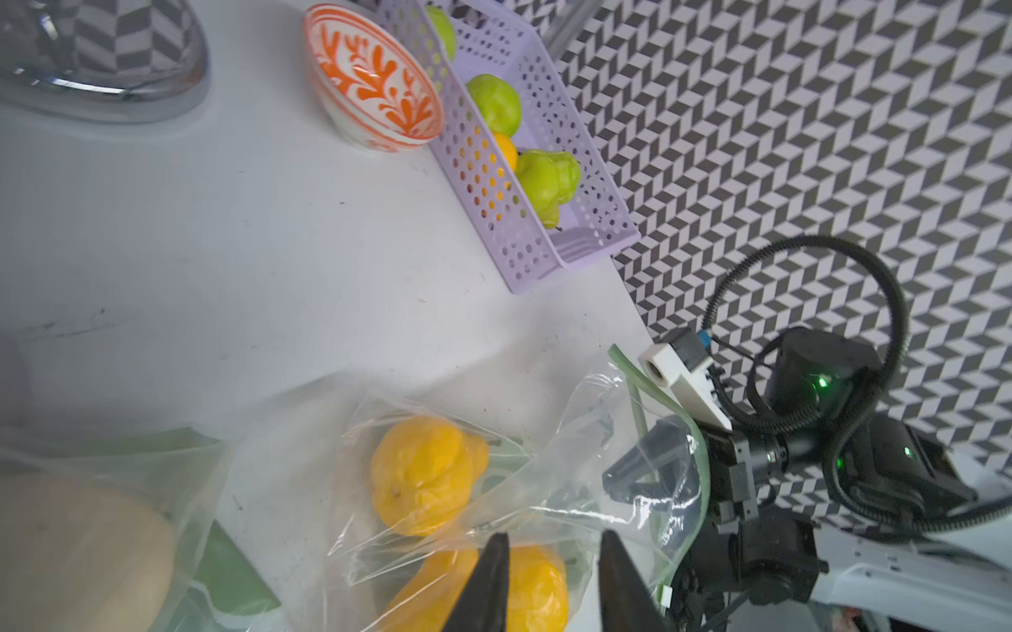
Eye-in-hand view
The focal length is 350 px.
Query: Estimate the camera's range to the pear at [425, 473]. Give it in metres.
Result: Maybe 0.217 m.
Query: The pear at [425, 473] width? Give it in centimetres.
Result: About 6.7 cm.
